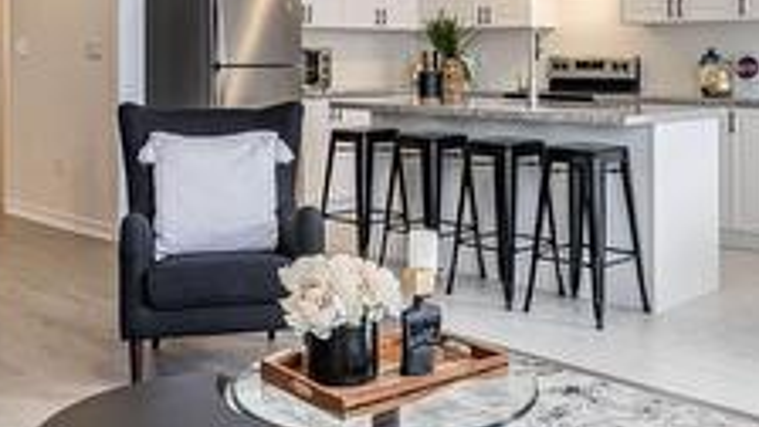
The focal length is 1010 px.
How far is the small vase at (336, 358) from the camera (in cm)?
220.9
